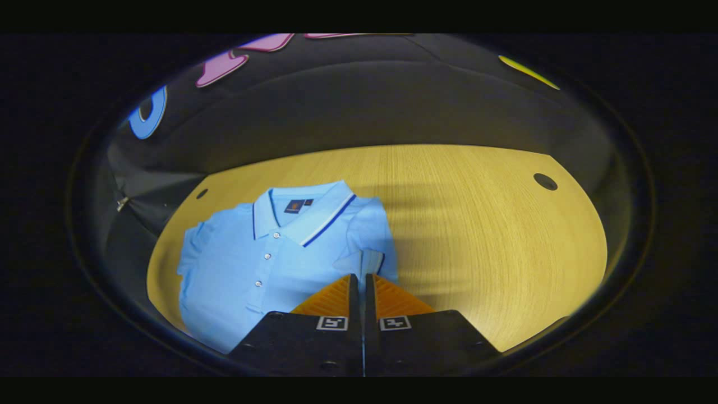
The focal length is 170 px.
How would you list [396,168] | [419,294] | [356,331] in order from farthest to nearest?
[396,168] > [419,294] > [356,331]

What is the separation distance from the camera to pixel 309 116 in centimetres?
26.0

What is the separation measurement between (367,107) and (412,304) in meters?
0.319

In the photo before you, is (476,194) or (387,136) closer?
(476,194)

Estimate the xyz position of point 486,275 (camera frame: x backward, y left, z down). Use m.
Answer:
(-0.136, -0.144, 0.077)

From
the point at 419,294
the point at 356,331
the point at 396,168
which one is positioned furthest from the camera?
the point at 396,168

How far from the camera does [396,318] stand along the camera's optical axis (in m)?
0.071

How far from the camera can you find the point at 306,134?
0.314 m

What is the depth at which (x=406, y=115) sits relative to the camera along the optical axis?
247mm

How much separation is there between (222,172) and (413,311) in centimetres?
70.2

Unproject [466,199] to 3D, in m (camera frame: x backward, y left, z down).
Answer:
(-0.207, -0.154, -0.026)

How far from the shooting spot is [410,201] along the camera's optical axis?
0.731ft

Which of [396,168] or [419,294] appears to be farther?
[396,168]

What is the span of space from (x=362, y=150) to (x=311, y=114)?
0.464ft

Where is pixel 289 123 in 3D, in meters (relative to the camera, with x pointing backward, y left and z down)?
(-0.274, 0.144, -0.214)

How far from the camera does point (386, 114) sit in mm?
253

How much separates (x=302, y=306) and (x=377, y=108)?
326 mm

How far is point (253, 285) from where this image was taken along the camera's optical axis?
165mm

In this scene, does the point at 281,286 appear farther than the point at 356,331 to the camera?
Yes

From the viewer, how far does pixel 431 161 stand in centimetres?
27.4

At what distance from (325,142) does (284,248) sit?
271 millimetres

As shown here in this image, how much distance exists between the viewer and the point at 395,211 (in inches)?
8.51

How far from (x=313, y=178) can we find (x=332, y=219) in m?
0.127
